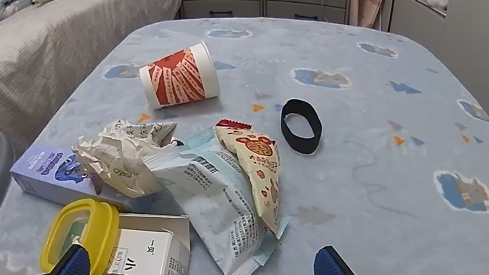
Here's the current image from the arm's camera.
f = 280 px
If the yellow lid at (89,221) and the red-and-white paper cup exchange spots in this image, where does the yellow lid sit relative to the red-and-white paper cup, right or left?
Right.
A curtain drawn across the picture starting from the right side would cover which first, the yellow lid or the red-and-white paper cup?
The red-and-white paper cup.
